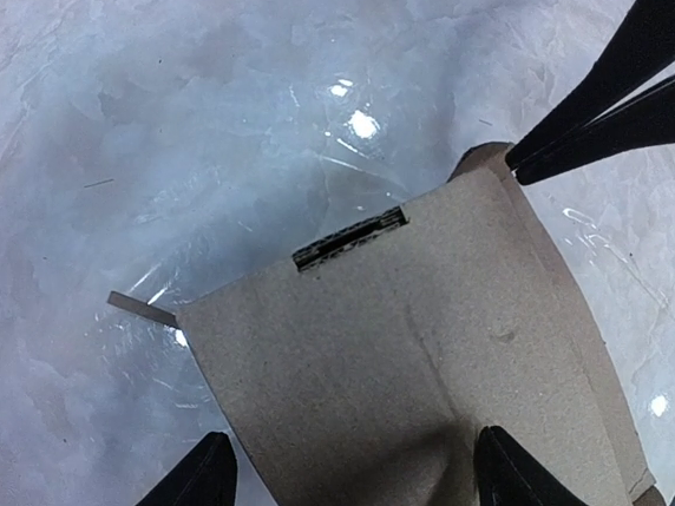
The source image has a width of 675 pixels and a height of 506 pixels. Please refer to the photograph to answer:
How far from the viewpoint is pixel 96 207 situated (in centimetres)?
14.0

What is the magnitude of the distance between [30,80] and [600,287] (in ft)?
0.93

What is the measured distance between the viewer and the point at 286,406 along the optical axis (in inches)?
3.47

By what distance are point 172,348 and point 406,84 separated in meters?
0.14

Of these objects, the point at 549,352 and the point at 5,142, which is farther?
the point at 5,142

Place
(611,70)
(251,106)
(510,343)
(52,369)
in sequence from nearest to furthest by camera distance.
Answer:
1. (611,70)
2. (510,343)
3. (52,369)
4. (251,106)

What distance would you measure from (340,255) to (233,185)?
71 mm

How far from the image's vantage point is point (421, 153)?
0.17m

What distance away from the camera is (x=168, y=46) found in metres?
0.16

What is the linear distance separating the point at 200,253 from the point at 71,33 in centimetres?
13.0

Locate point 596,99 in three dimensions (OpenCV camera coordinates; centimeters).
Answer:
(6.1, -3.6, 8.1)

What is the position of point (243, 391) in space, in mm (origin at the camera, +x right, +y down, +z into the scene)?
(-21, 30, 87)

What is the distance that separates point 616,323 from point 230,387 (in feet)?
0.58

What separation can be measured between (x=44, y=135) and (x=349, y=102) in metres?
0.13

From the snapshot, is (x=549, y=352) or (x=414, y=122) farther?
(x=414, y=122)

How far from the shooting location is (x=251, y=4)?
16.7 cm

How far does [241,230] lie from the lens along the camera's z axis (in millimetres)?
148

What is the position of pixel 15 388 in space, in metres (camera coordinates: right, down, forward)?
(-0.124, 0.053, 0.121)

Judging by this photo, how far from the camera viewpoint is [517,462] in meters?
0.07

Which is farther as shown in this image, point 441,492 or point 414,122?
point 414,122

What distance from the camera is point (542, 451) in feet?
0.31

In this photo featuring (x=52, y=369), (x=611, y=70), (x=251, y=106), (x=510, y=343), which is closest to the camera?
(x=611, y=70)

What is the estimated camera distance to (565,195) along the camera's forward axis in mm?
175
